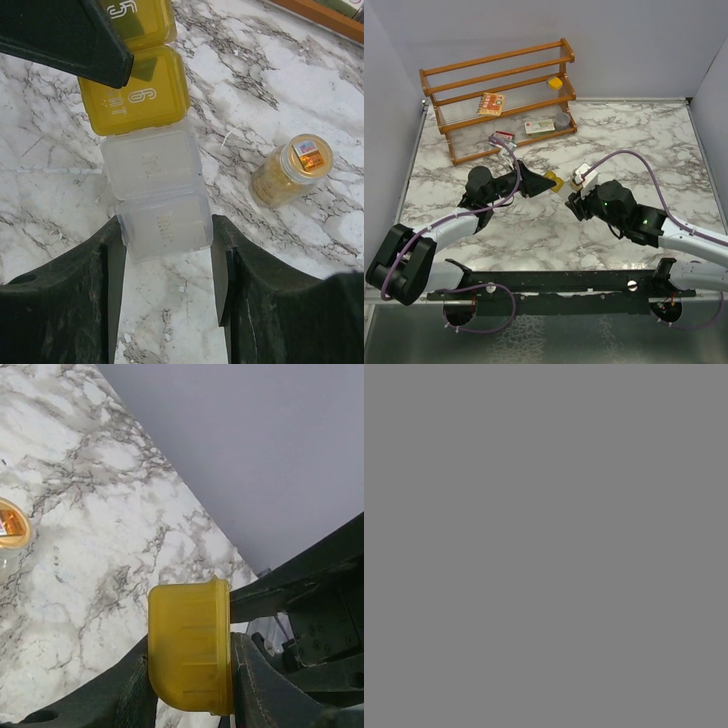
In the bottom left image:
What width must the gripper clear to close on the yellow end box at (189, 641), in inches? approx. 1.0 in
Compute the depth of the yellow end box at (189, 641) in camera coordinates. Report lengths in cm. approx. 11.2 cm
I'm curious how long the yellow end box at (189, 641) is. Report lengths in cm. approx. 3.6 cm
